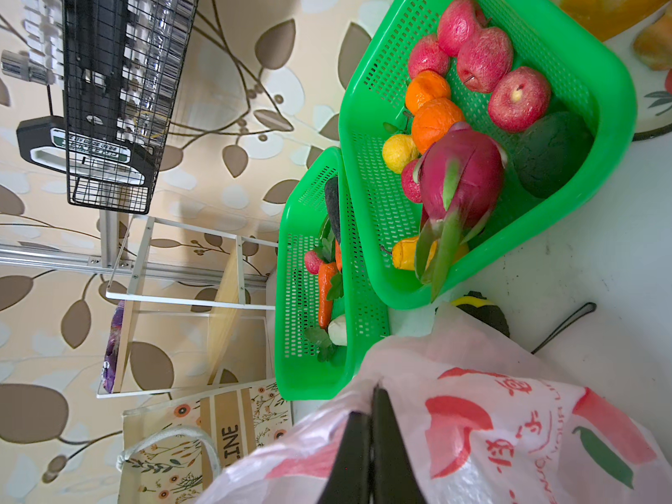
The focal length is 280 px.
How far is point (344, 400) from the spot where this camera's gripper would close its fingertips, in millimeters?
9

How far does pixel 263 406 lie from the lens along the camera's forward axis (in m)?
0.669

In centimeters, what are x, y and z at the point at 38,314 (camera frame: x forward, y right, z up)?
(77.5, -69.7, -13.7)

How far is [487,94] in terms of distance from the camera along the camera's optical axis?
0.315 m

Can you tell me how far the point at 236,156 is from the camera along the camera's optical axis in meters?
0.622

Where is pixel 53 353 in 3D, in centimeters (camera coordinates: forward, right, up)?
(75.3, -64.4, -21.8)

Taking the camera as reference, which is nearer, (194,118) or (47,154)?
(47,154)

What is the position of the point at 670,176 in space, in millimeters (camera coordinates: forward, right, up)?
(180, 251, 53)

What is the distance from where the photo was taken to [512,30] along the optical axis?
0.265 m

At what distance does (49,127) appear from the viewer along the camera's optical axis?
373mm

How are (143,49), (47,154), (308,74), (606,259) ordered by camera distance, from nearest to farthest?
(606,259) → (143,49) → (47,154) → (308,74)

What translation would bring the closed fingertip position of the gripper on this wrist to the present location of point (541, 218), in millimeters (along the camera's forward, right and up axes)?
(81, 129, 70)

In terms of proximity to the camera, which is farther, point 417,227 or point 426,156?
point 417,227

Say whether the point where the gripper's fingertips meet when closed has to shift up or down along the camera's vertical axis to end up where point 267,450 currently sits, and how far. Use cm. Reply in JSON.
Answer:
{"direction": "down", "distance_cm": 1.8}

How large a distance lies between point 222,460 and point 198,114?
60.2 centimetres

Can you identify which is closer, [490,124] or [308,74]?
[490,124]

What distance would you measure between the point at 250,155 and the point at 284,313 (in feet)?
1.051

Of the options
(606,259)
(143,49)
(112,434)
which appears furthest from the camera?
(112,434)

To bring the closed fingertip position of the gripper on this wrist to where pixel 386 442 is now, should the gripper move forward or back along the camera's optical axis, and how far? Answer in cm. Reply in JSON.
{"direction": "back", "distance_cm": 2.6}

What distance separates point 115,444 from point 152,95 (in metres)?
0.743

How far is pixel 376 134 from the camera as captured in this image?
464mm

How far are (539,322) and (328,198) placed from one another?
1.197 feet

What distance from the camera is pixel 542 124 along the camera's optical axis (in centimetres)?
21.0

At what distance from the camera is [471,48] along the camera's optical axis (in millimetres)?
288

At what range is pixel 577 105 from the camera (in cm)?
20.2

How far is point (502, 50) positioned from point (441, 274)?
24.1cm

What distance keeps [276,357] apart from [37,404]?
55.6 centimetres
